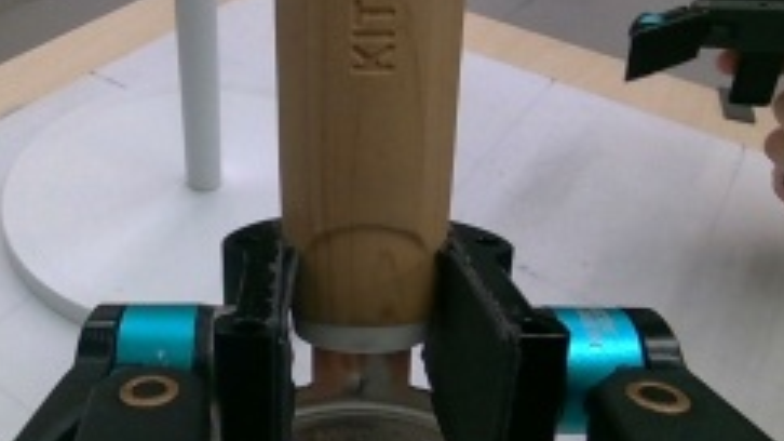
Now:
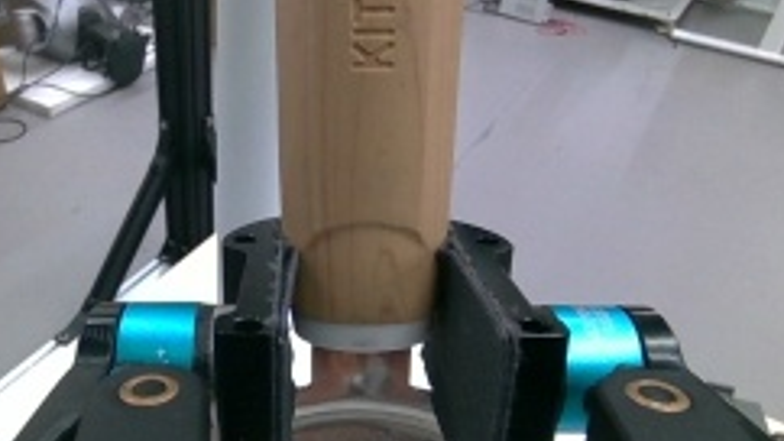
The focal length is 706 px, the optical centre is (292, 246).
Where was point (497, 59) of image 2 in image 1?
out of view
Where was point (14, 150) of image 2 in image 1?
[51, 4]
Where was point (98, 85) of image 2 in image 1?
out of view
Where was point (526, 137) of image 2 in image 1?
[570, 6]
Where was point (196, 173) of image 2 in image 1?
hidden
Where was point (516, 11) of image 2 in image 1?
out of view
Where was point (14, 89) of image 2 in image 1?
out of view
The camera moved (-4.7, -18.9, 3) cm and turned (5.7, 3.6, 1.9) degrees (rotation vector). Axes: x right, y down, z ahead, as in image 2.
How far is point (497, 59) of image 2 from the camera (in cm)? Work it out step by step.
Match in image 1: out of view, so can't triangulate
Estimated depth ≈ 259.8 cm
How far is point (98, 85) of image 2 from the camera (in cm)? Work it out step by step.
Match in image 1: out of view, so can't triangulate
Estimated depth ≈ 217.4 cm
